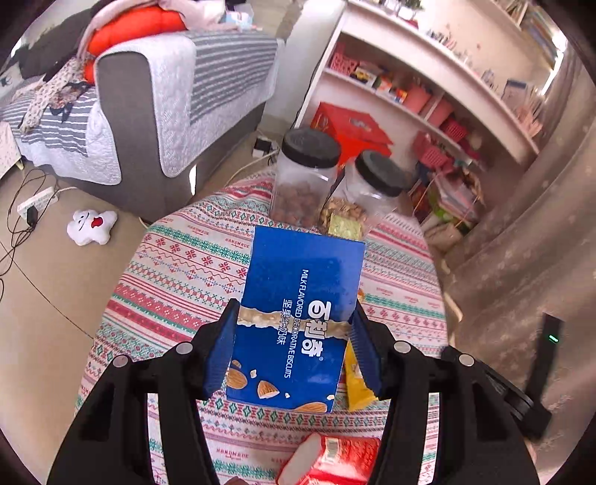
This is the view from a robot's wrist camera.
**How far back from the lens is point (121,137), in m? Digits only.**
0.344

**depth of point (301,135)
Answer in m. Digits only.**
0.325

**what is the distance from camera to point (413,118) minus the distance to point (252,64)
Answer in m. Digits only.**
0.390

**Tell me: point (207,85) or the patterned tablecloth at (179,284), which is nearer the camera?**
patterned tablecloth at (179,284)

